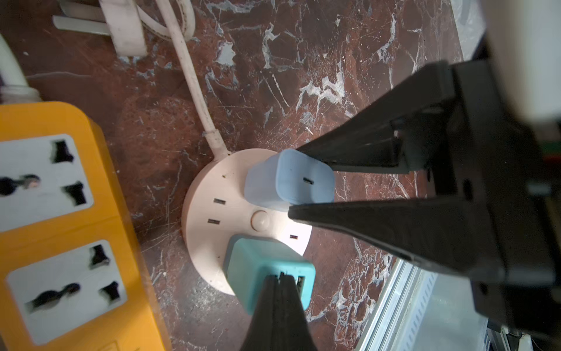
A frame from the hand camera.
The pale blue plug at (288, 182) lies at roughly 4.0 in from the camera.
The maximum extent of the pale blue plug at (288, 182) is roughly 2.3 in.
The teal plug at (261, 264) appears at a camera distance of 3.8 in.
